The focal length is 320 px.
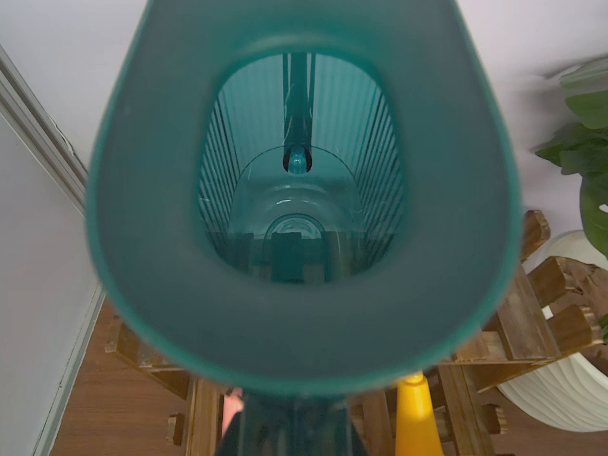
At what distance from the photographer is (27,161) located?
1.315ft

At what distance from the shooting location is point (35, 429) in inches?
16.91

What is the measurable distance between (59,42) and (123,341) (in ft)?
1.062

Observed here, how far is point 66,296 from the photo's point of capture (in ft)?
1.586

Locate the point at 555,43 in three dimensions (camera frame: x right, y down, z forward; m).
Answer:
(0.237, -0.164, 0.321)

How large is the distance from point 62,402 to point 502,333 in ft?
1.771

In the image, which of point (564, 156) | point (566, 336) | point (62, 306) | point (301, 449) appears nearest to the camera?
point (301, 449)

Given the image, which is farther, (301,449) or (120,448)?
(120,448)

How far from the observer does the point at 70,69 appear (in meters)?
0.359

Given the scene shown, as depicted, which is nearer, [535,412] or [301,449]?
[301,449]

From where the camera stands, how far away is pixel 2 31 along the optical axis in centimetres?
32.5

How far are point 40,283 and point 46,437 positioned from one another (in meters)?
0.190

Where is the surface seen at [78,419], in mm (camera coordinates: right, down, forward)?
(-308, 243, 421)

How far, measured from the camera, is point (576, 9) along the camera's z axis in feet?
0.981

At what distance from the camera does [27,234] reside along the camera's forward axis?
1.335 ft

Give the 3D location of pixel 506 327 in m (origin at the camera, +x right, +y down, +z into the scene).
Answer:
(0.156, 0.072, 0.259)

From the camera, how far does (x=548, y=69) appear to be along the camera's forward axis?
1.116 ft

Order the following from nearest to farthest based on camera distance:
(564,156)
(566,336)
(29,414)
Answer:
(566,336) < (564,156) < (29,414)

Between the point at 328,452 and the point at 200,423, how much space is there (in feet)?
0.933

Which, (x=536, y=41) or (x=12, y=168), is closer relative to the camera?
(x=536, y=41)

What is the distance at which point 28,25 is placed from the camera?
32.1 centimetres

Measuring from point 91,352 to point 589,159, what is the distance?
26.25 inches

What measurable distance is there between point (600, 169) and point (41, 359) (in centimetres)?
70.5
